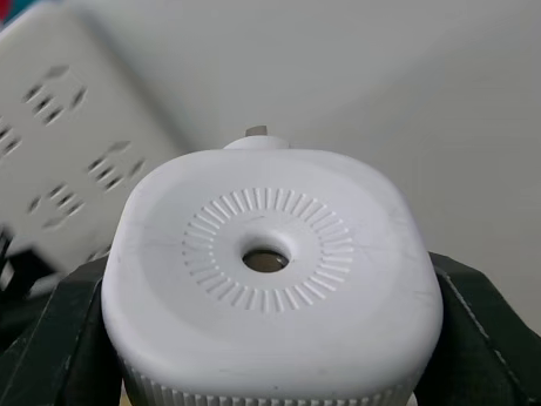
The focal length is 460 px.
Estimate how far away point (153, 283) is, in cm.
7.1
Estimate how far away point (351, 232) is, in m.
0.08
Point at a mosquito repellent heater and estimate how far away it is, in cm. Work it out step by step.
Position in the image: (272, 298)
Edge pixels: (121, 359), (431, 266)
Size in the image = sqrt((431 - 121)^2 + (359 - 266)^2) = 324 px
Actual size: about 5.0 cm
Depth = focal length * actual size / size in the image = 460 * 5.0 / 324 = 7.1 cm
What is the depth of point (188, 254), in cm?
7.7
